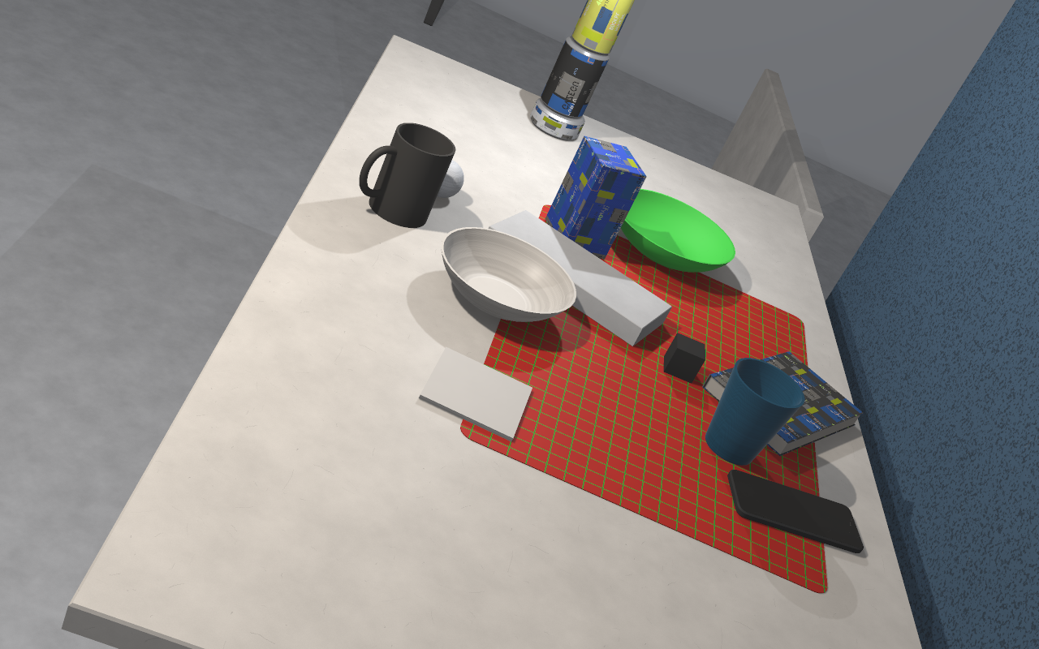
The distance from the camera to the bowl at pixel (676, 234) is 179 centimetres.
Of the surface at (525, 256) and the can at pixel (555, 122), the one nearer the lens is the surface at (525, 256).
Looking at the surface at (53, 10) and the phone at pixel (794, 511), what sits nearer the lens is the phone at pixel (794, 511).
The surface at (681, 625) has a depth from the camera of 110 centimetres.
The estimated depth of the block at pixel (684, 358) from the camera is 145 centimetres.
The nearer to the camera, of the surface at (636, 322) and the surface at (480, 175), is the surface at (636, 322).
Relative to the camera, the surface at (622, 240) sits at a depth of 173 centimetres.
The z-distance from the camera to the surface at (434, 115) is 183 centimetres.
